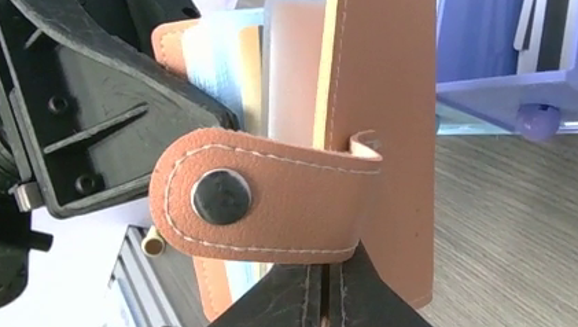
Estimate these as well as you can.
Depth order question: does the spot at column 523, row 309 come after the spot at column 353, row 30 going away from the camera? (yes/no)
Yes.
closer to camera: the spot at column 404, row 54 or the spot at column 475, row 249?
spot at column 404, row 54
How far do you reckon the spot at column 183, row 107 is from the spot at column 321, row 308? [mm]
94
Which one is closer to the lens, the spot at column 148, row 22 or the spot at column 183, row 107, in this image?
spot at column 183, row 107
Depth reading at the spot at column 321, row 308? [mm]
98
